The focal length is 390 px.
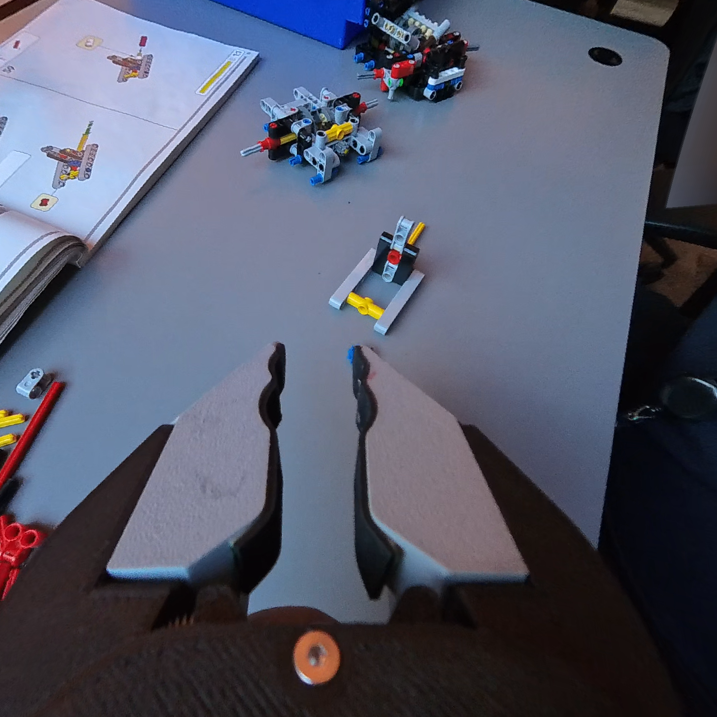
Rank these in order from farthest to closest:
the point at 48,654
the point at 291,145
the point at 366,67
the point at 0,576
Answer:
the point at 366,67, the point at 291,145, the point at 0,576, the point at 48,654

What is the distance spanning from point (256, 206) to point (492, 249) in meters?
0.17

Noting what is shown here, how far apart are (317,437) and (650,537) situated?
0.23 meters

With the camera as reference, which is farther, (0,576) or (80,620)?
(0,576)

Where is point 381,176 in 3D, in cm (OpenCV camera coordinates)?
(1.5, -13.9, 31.5)

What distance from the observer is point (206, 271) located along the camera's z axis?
247mm

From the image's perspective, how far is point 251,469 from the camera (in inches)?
3.12

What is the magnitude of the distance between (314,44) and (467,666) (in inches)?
19.34

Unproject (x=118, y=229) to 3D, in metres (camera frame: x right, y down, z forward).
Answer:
(-0.161, -0.085, 0.252)

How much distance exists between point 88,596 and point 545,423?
9.04 inches

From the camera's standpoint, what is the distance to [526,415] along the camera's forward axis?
23.2cm

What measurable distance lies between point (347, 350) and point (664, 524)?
0.23 meters

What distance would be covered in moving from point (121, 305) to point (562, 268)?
293 millimetres

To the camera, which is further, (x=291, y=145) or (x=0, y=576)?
(x=291, y=145)

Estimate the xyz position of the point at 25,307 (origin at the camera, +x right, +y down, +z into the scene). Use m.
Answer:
(-0.185, -0.028, 0.201)

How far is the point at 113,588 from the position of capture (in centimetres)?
5.5

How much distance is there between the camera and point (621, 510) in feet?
0.93

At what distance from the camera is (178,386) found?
205 millimetres

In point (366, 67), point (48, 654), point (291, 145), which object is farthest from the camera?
point (366, 67)

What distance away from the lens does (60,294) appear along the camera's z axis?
221mm

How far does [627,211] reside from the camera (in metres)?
0.34

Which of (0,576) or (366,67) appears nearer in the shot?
(0,576)

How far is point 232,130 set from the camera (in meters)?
0.32
